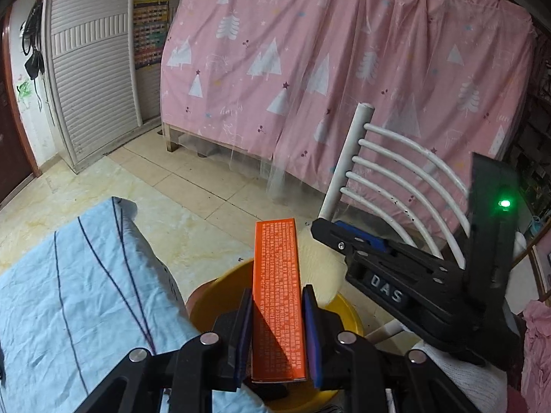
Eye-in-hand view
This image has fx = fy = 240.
[INFO] true width of the long orange box: 23mm
[INFO] line length the pink curtain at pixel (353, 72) to the yellow basin at pixel (347, 313): 1023mm
[INFO] distant one of the long orange box, the pink curtain: the pink curtain
